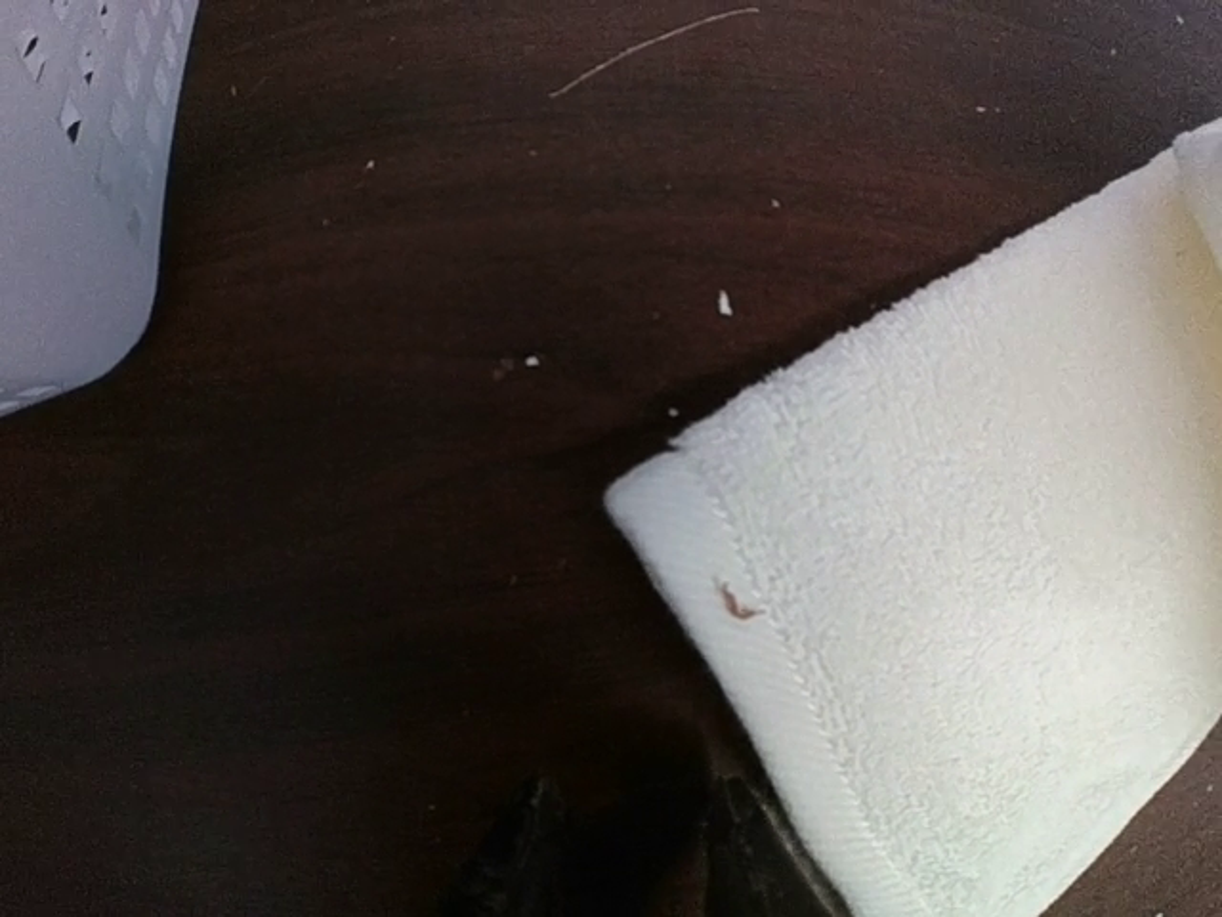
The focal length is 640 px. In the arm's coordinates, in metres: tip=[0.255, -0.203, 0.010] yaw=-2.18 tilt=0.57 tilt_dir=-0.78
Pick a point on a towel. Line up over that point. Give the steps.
Towel: pixel (936, 549)
Going straight down, the gripper lands at: (630, 800)
Error right in the picture ≈ 0.053 m
Error up in the picture ≈ 0.041 m
Picture right, in the arm's axes = (cos(yaw), sin(yaw)) = (cos(-2.18), sin(-2.18)) = (-0.572, -0.820)
Picture up, in the arm's axes = (-sin(yaw), cos(yaw)) = (0.820, -0.572)
Move = error right × picture right + error up × picture up = 0.053 × (-0.572, -0.820) + 0.041 × (0.820, -0.572) = (0.003, -0.067) m
New position = tip + move = (0.255, -0.203) + (0.003, -0.067) = (0.258, -0.270) m
Distance to move = √(0.003² + (-0.067)²) = 0.067 m
Already lined up (within 0.02 m)? 0.067 ≥ 0.02, so no
